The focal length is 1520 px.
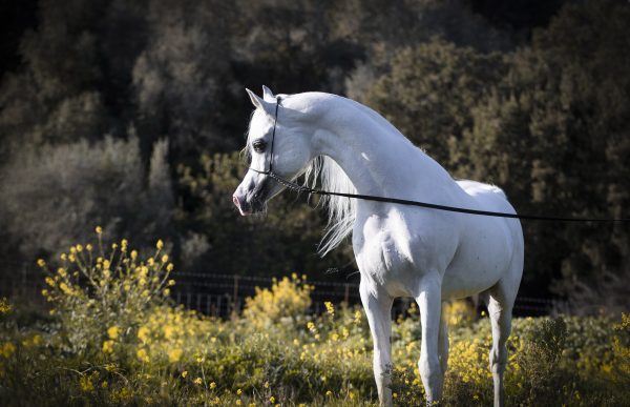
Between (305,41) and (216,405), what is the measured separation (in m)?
51.2

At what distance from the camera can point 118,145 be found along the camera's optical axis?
41.3 metres

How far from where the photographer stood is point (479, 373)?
13.2 m

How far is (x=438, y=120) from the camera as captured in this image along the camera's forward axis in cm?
4344

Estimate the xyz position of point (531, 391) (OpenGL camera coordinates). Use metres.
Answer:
(1.53, -1.33, -10.73)

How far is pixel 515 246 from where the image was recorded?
11.9 m

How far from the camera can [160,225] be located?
40.3 metres

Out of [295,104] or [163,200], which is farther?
[163,200]

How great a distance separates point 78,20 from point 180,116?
9132 mm

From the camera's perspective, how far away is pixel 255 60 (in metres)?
56.5

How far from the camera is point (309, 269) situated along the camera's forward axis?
42.5m

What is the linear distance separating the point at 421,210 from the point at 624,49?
34.0 m

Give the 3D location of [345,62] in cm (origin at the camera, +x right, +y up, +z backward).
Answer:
(122, 554, -5966)

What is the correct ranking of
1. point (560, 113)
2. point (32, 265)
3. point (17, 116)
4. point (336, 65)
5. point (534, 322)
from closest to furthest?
point (534, 322), point (32, 265), point (560, 113), point (17, 116), point (336, 65)

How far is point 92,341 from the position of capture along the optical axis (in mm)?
15000

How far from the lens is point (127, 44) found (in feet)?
193

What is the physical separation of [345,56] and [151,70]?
1019cm

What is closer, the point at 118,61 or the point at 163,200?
the point at 163,200

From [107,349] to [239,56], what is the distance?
44.7 meters

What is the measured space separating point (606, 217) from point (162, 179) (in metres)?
12.5

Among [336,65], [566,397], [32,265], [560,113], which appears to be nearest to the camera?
[566,397]

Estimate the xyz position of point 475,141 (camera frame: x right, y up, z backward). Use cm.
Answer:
(426, 165, -4031)

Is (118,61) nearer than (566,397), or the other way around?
(566,397)
